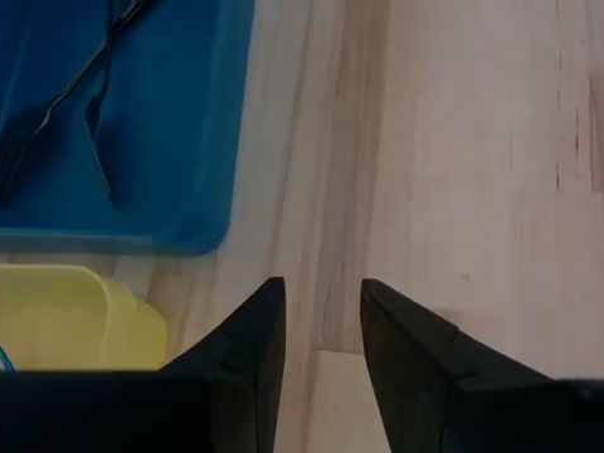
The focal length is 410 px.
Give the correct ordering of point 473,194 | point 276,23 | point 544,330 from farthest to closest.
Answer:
point 276,23
point 473,194
point 544,330

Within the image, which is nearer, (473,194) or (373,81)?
(473,194)

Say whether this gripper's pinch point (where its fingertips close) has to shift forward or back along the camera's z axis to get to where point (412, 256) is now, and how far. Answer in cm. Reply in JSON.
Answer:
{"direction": "forward", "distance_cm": 9.7}

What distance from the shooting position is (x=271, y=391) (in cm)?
7.4

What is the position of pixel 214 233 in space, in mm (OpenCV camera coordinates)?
(-45, 4, 209)

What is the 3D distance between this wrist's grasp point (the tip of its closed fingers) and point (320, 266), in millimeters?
101

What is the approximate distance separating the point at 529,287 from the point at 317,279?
3.99 inches

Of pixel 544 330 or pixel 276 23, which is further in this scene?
pixel 276 23

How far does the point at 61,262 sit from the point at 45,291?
0.030 m

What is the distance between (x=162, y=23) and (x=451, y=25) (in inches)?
7.42

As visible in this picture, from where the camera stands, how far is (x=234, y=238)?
0.222 m

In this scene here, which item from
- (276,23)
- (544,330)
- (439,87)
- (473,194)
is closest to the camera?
(544,330)

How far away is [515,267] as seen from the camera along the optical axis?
0.650ft

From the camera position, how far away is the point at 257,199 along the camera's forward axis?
0.746 ft

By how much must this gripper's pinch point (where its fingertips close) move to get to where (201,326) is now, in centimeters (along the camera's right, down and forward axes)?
(-6.0, 3.2, 10.0)

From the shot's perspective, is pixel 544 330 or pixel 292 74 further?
pixel 292 74

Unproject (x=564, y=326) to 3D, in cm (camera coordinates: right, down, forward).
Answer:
(12.1, 4.6, 18.7)

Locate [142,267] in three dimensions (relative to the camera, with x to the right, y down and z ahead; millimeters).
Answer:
(-88, 23, 224)

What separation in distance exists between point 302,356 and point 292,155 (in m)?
0.110

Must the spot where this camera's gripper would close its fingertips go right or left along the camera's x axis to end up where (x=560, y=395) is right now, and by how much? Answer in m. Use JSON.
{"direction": "right", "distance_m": 0.018}

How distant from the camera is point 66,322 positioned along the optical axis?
0.720 ft

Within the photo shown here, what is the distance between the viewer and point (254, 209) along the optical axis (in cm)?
22.6

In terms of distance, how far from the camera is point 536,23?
23.8cm

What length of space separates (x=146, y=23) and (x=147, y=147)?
98 millimetres

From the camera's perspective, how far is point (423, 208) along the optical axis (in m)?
0.213

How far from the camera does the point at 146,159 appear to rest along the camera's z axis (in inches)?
9.65

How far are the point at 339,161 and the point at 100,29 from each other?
0.655 feet
